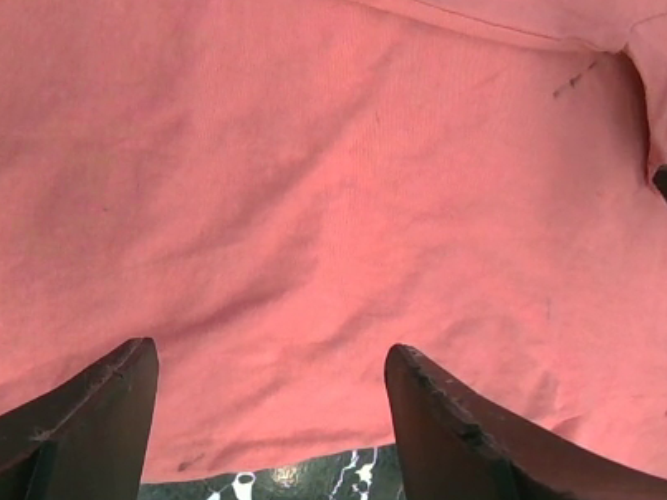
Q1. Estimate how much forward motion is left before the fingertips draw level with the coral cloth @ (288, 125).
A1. ~5.1in

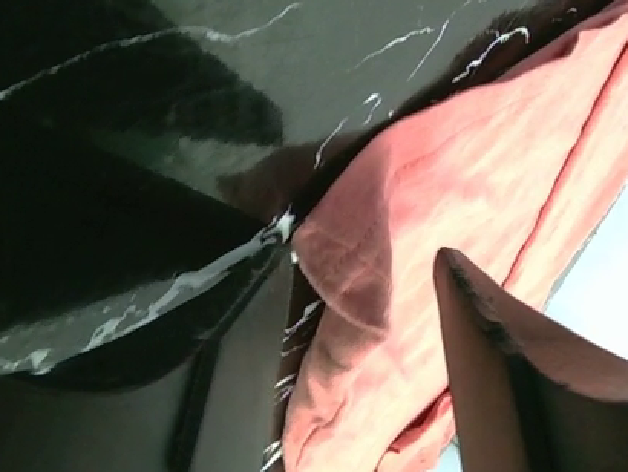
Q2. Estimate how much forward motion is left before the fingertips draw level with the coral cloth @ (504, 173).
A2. ~3.1in

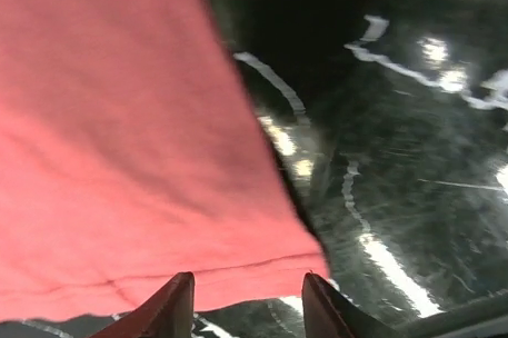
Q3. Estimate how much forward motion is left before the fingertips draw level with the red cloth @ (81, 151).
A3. ~1.6in

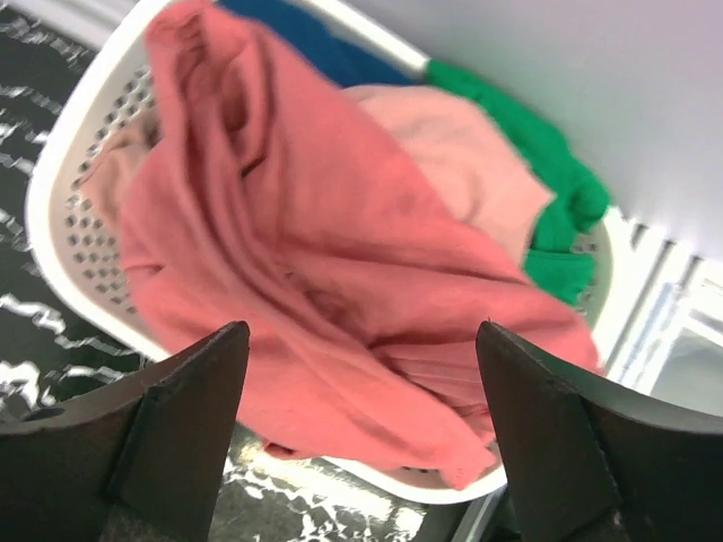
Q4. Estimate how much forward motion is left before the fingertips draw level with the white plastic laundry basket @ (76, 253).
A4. ~4.0in

